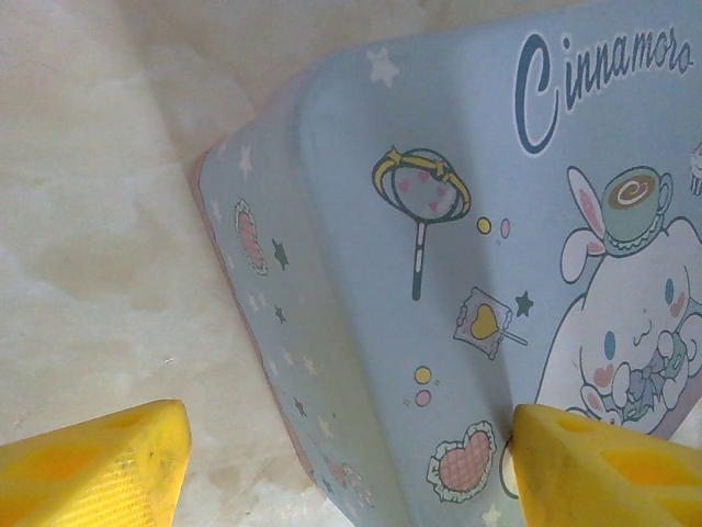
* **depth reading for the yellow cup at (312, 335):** No yellow cup visible
